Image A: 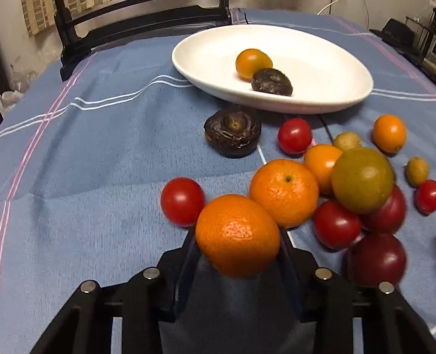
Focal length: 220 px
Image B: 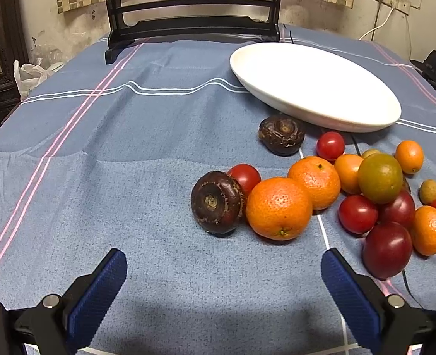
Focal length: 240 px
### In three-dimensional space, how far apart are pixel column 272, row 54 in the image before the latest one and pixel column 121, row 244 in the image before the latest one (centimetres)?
31.4

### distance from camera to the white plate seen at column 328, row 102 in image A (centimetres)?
15.7

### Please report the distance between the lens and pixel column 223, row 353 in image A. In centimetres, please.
9.0

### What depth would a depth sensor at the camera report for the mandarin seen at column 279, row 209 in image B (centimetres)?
14.0

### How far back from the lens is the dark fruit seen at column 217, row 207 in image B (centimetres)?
15.6

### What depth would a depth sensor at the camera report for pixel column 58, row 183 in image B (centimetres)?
19.5

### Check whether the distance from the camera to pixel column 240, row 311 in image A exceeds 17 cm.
no

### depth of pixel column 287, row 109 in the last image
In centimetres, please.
23.3

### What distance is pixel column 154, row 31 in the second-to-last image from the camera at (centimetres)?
39.9

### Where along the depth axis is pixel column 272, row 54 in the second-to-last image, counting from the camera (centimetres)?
28.5

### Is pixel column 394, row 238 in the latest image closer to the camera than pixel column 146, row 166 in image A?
yes

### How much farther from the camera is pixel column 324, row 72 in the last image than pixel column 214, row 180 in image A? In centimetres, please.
19.8

